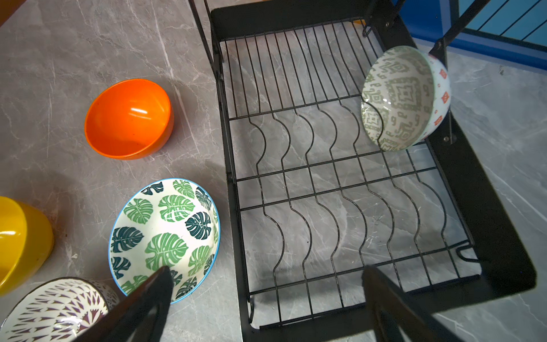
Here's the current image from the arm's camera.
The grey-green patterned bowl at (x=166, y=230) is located 20.9cm from the end effector's fingertips.
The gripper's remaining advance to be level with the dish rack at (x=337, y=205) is 15.5cm.
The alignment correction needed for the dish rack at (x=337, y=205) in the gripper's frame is 9.5cm right and 7.6cm down.
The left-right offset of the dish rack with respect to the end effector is 9.5cm right.
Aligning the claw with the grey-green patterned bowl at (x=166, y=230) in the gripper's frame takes 13.6cm left and 9.5cm down.
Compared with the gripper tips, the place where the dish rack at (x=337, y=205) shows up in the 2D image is higher.
